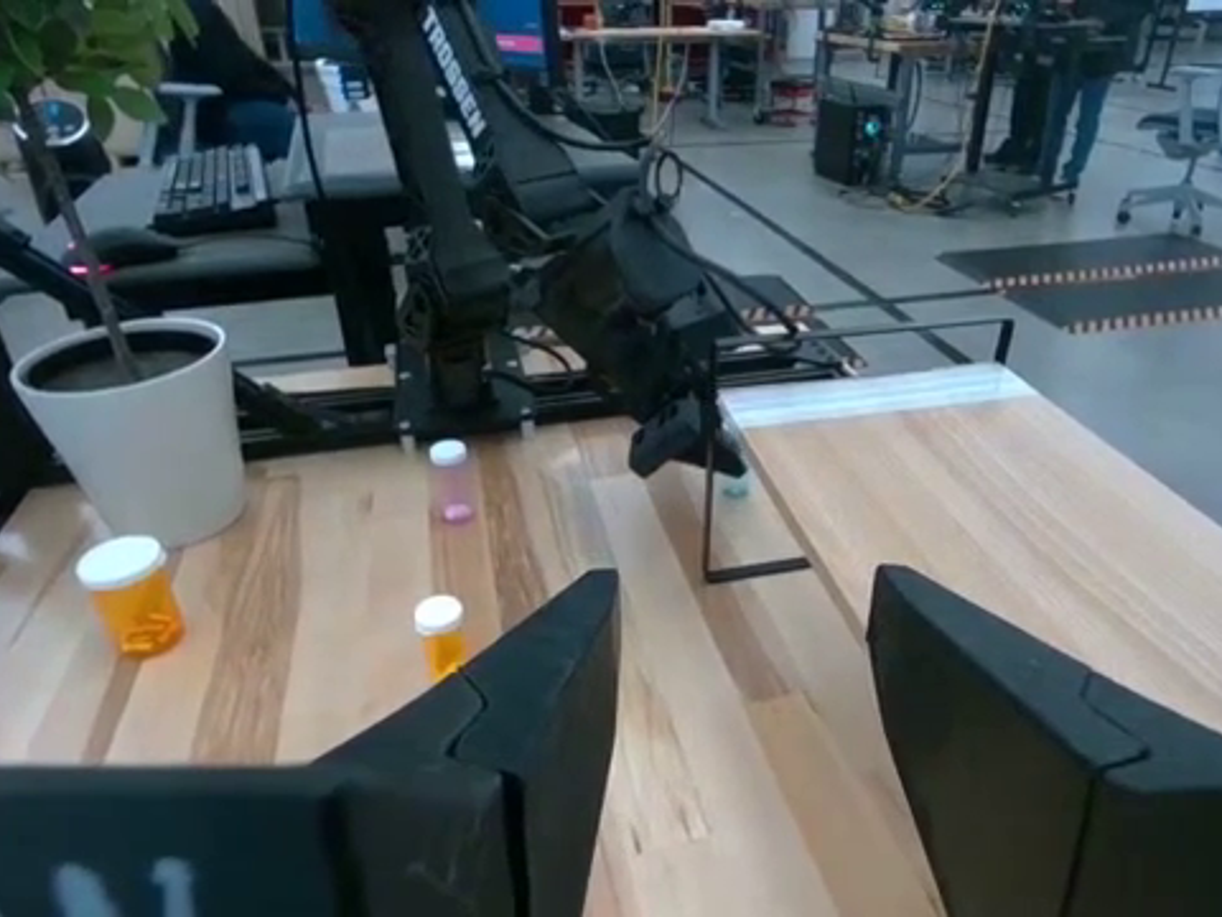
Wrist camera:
Lengthwise, the small orange bottle located at <126, 576> comes in at around 7.6cm.
The small orange bottle located at <126, 576> has a depth from the camera of 48.6cm.
The estimated depth of the tiny pink white-capped bottle located at <446, 454> from the camera is 61.9cm.
